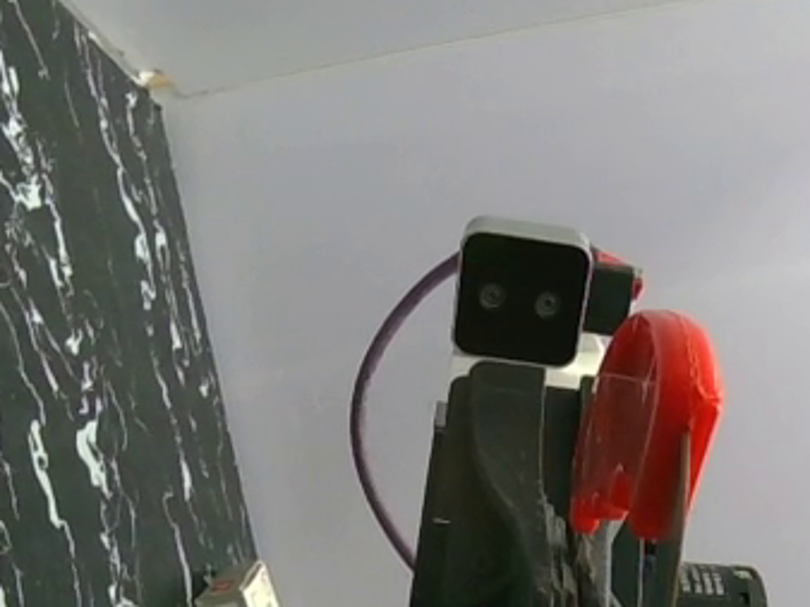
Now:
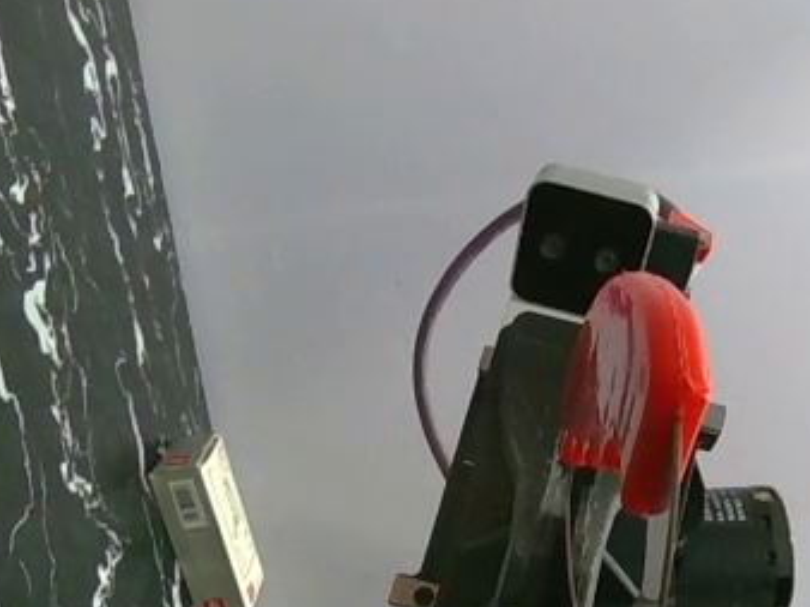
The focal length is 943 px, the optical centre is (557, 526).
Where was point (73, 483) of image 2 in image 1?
[120, 605]
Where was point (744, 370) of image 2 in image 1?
[769, 469]
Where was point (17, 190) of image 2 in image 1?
[72, 343]
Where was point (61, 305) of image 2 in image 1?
[111, 443]
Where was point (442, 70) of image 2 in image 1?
[460, 218]
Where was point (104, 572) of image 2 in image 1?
out of view
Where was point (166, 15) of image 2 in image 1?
[211, 193]
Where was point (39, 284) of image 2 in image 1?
[91, 424]
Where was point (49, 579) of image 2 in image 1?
out of view
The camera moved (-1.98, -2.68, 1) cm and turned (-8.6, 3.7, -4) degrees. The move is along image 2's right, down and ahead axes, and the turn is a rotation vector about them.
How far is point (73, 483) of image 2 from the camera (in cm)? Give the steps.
In image 1: (120, 605)
Lens distortion: small
Without the rotation = (120, 605) rotated by (8.6, -3.7, 4) degrees = (43, 430)
Disparity in y = 430 − 483 = -53 px
Pixels from centre = 430 − 526 = -96 px
Depth = (focal length × move down − pixels from centre × move ahead) / disparity = (943 × (-2.68) − (-96) × 1) / (-53) = (-2527.24 − (-96)) / (-53) = -2431.24 / (-53) = 45.9 cm
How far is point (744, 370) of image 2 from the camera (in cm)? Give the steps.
In image 1: (769, 469)
Lens distortion: small
Without the rotation = (769, 469) rotated by (8.6, -3.7, 4) degrees = (718, 339)
Disparity in y = 339 − 370 = -31 px
Pixels from centre = 339 − 526 = -187 px
Depth = (focal length × move down − pixels from centre × move ahead) / disparity = (943 × (-2.68) − (-187) × 1) / (-31) = (-2527.24 − (-187)) / (-31) = -2340.24 / (-31) = 75.5 cm
